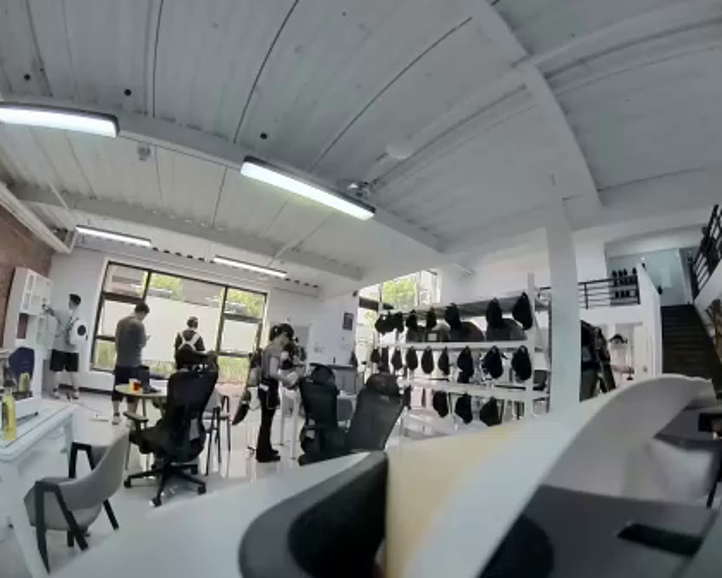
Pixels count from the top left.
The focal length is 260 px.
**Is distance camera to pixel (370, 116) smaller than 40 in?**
no

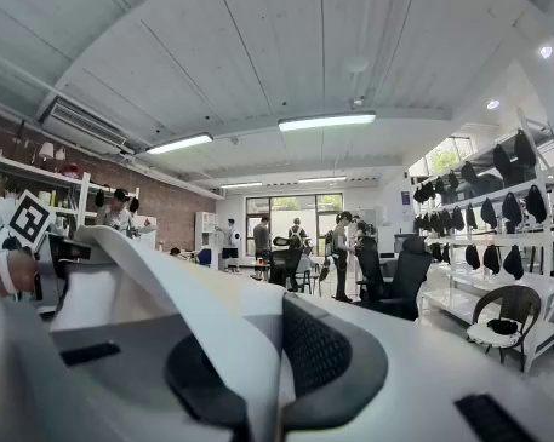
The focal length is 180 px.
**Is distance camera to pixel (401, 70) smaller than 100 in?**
yes

